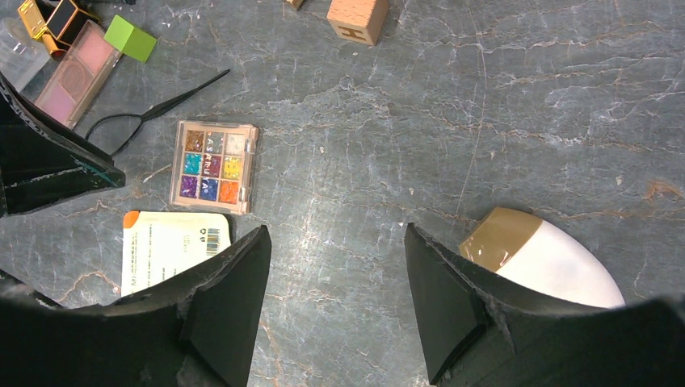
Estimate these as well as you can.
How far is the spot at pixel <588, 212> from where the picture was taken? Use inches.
8 in
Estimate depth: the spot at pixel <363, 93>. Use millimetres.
254 mm
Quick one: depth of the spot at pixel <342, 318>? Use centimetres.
26 cm
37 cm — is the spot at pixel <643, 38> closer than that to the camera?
yes
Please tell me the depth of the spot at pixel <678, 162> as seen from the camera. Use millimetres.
199 mm
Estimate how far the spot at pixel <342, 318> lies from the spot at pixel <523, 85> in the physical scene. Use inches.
8 in
